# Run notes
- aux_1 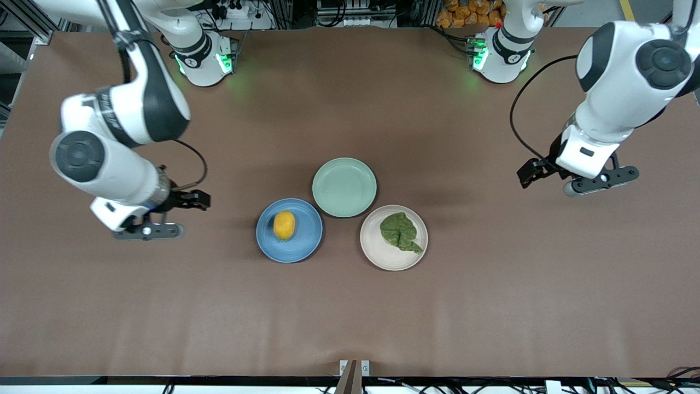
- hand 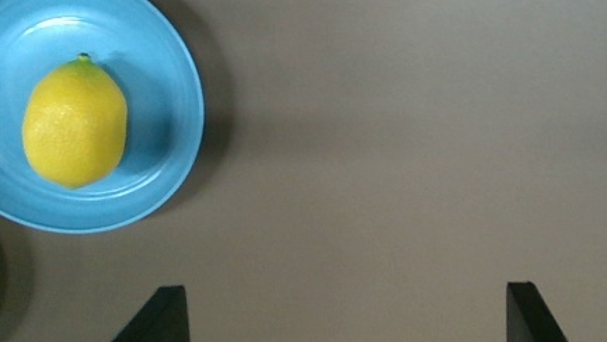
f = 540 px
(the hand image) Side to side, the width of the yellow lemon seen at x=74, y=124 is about 76 millimeters.
